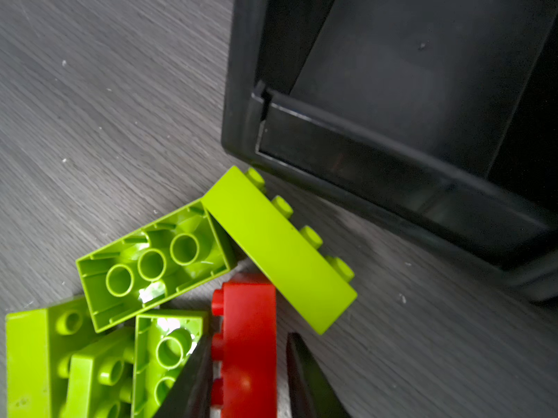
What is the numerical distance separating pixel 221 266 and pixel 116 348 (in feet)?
0.188

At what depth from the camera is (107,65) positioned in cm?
12.9

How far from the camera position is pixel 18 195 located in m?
0.121

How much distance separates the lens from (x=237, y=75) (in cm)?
7.2

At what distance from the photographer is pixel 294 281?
3.37 inches

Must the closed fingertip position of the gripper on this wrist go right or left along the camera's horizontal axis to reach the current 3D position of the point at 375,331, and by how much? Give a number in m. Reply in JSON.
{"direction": "right", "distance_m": 0.056}

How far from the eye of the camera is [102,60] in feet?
0.425

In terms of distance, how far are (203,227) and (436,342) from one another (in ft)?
0.378

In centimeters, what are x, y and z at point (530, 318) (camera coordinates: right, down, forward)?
(10.8, 4.4, 11.5)

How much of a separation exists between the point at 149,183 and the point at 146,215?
0.017 metres

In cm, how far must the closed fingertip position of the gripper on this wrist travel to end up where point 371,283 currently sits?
6.2

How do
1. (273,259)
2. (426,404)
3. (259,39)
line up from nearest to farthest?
(259,39)
(273,259)
(426,404)

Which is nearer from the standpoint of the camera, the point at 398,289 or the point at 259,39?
the point at 259,39

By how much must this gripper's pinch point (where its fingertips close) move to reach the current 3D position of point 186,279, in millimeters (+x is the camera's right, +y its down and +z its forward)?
(-32, -19, 13)

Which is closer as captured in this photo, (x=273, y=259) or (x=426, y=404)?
(x=273, y=259)

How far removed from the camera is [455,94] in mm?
123

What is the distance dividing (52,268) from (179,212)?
0.297ft

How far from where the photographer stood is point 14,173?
123 mm

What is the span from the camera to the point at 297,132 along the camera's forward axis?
0.081m

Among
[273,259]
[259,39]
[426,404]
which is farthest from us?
[426,404]

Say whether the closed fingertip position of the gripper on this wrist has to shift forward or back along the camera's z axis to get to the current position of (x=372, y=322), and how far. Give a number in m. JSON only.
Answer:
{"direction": "forward", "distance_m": 0.021}

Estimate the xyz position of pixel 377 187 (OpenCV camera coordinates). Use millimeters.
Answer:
(33, -7, 84)

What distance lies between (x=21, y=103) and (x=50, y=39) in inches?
1.64

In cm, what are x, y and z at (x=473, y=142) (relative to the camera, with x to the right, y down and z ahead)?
(8.9, -2.9, 12.0)

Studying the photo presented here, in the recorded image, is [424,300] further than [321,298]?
Yes

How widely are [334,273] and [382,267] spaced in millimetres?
42

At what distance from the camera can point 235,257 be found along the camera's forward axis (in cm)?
11.6
